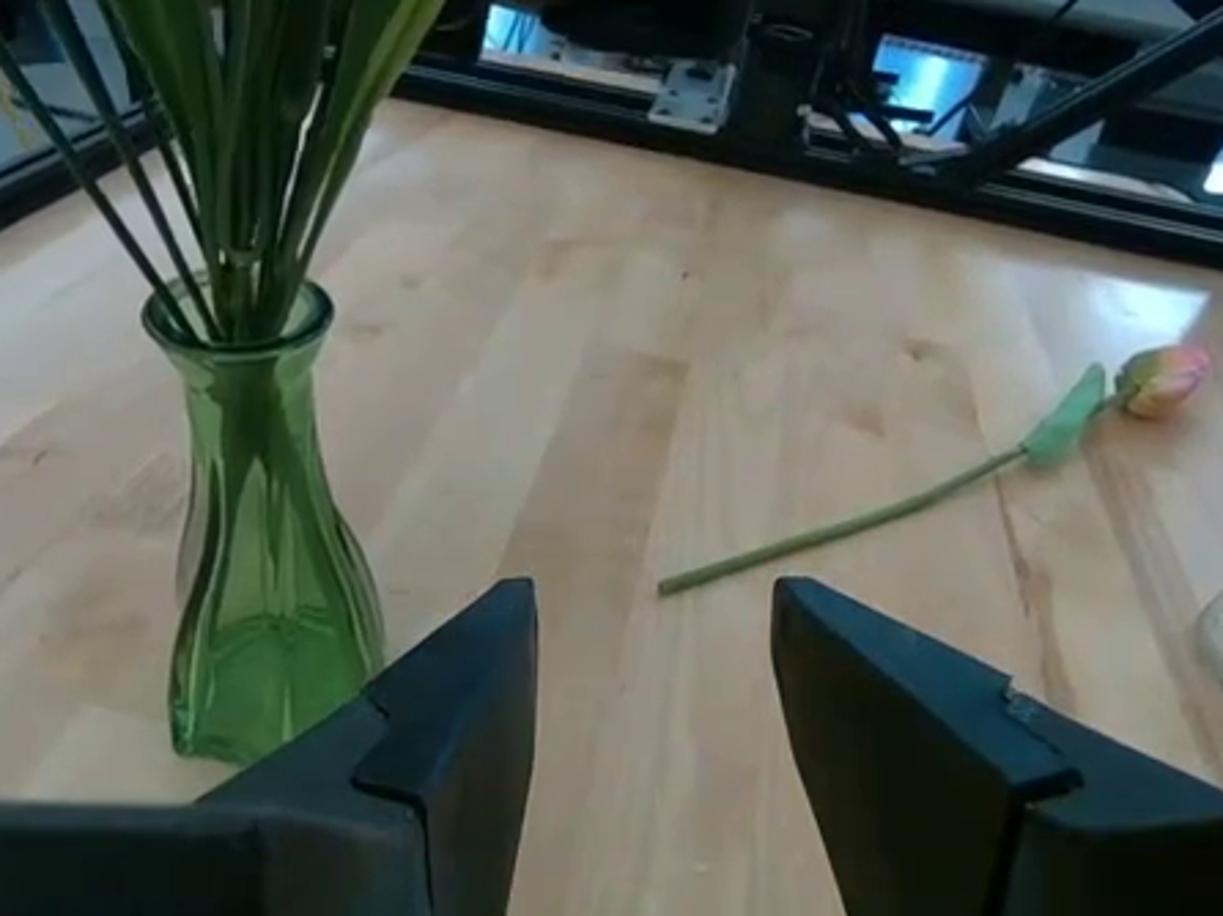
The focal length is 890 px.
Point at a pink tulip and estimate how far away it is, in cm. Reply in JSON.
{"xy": [1158, 377], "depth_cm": 43.6}
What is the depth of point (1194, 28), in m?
0.55
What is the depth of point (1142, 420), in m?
0.45
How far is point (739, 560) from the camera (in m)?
0.32
